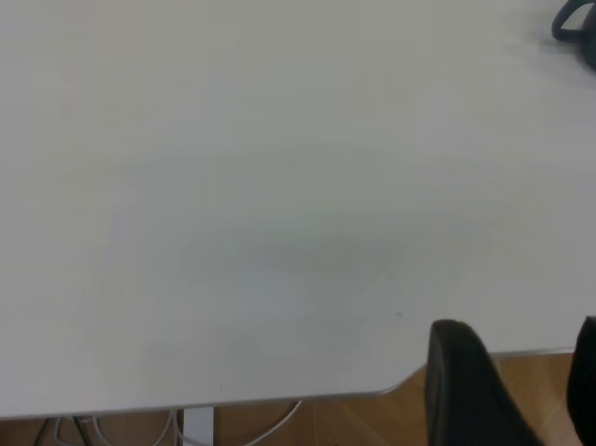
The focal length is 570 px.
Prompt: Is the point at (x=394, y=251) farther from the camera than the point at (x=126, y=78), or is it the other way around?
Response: the point at (x=126, y=78)

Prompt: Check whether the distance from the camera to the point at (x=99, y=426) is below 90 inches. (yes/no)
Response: yes

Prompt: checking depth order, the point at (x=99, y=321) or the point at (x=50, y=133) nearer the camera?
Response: the point at (x=99, y=321)

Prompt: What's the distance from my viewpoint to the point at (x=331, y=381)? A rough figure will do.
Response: 17 inches

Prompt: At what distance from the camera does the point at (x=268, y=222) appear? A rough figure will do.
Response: 19 inches

